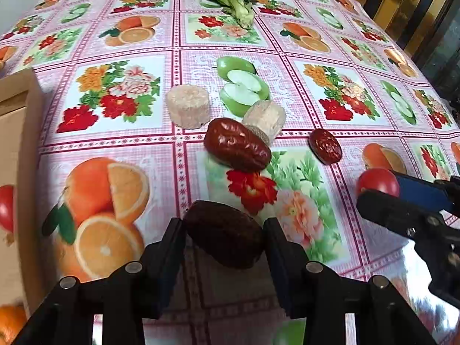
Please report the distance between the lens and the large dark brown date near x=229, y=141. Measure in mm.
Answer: About 142 mm.
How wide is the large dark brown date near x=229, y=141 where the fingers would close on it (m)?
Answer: About 0.027 m.
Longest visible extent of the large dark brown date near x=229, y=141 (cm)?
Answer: 4.6 cm end to end.
